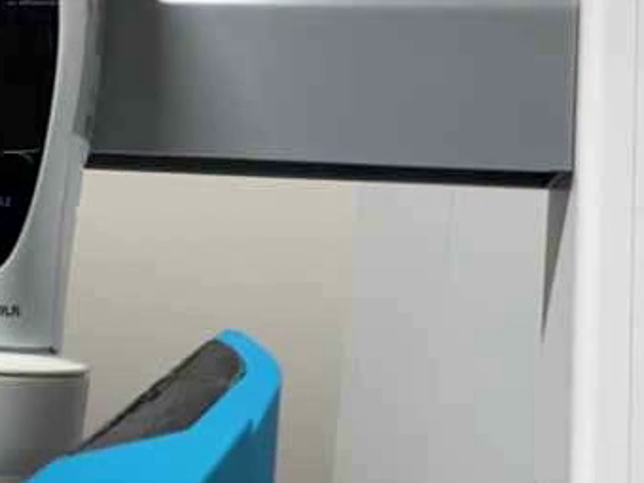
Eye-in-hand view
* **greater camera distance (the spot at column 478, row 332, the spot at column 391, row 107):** The spot at column 478, row 332
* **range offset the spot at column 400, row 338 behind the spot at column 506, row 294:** 10.5 centimetres
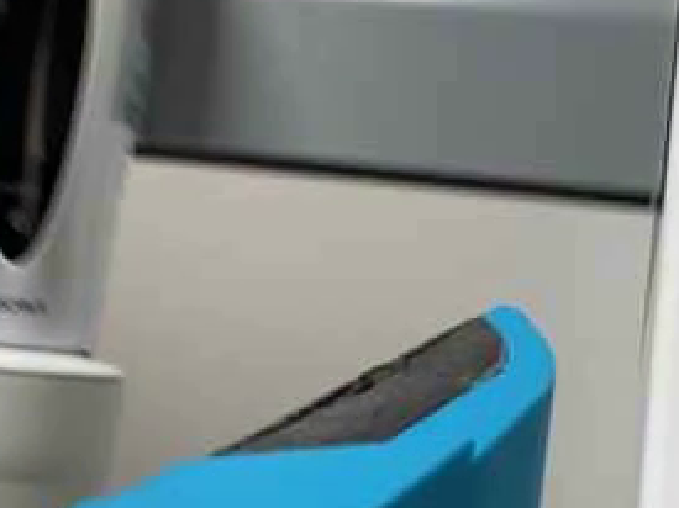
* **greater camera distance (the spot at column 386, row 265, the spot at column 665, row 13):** The spot at column 386, row 265
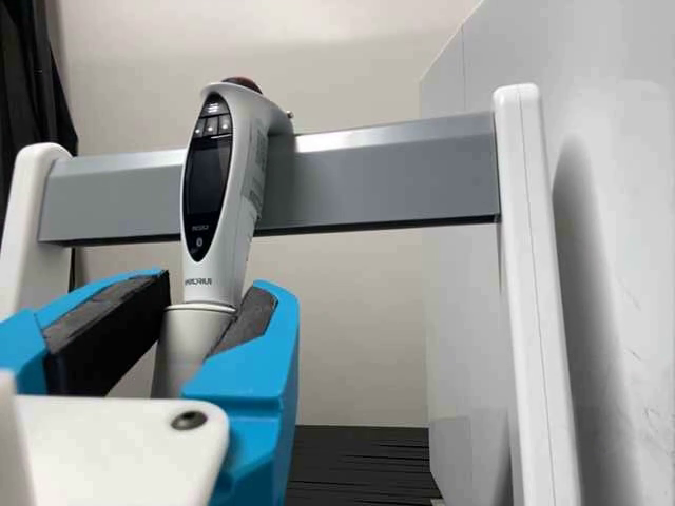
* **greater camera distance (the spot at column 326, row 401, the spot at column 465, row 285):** The spot at column 326, row 401
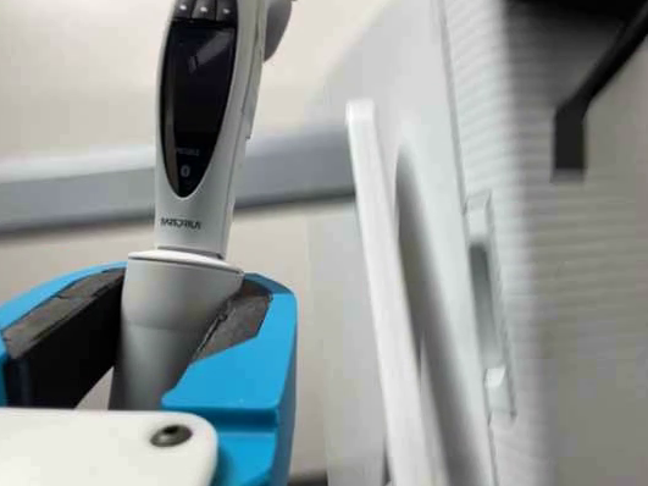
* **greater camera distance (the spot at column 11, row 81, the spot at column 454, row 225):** The spot at column 11, row 81
